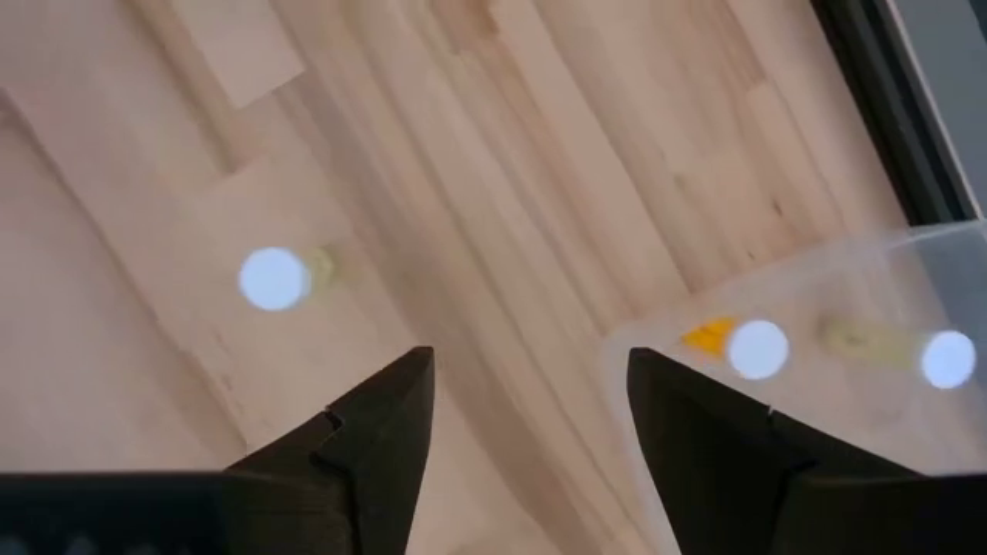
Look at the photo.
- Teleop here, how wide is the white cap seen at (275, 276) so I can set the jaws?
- 27 millimeters
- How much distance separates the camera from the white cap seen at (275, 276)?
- 207 millimeters
